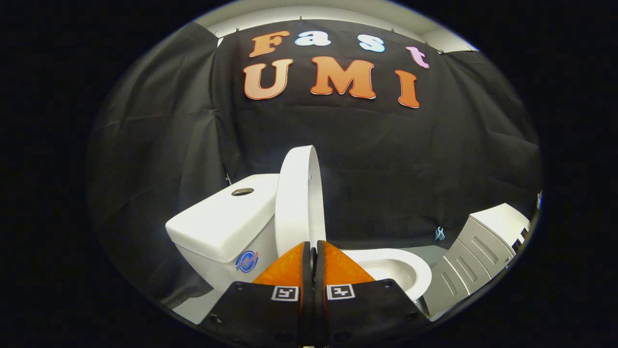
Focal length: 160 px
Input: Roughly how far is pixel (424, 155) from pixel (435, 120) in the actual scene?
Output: My estimate is 321 mm.
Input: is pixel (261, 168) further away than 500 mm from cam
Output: yes
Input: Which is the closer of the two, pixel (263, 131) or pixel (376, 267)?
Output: Pixel (376, 267) sits closer.
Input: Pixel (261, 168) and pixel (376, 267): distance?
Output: The distance is about 925 mm.
